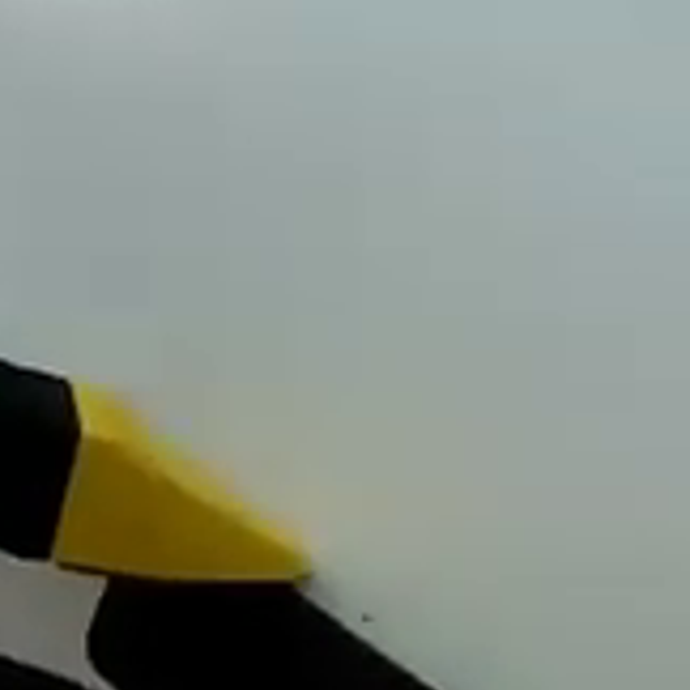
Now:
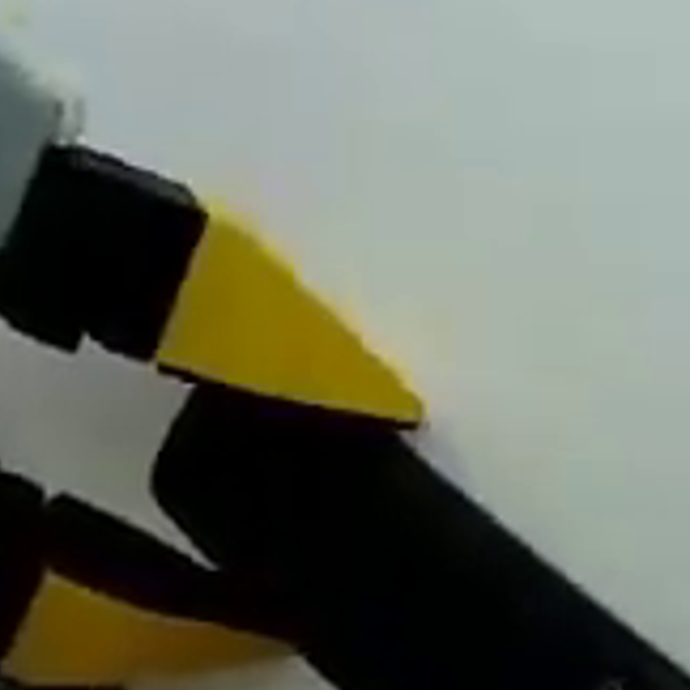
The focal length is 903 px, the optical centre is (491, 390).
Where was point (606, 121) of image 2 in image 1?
[471, 259]
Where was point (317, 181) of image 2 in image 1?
[216, 342]
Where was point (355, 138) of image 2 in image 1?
[247, 298]
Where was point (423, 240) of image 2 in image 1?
[313, 391]
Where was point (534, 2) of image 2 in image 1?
[399, 149]
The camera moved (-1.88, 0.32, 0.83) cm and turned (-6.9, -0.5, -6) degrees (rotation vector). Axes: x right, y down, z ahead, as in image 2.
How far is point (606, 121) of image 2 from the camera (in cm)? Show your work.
Same point in image 1: (471, 259)
Lens distortion: too large to triangulate
Estimated depth ≈ 15.1 cm
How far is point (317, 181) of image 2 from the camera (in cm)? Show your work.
Same point in image 1: (216, 342)
Lens distortion: too large to triangulate
Estimated depth ≈ 16.8 cm
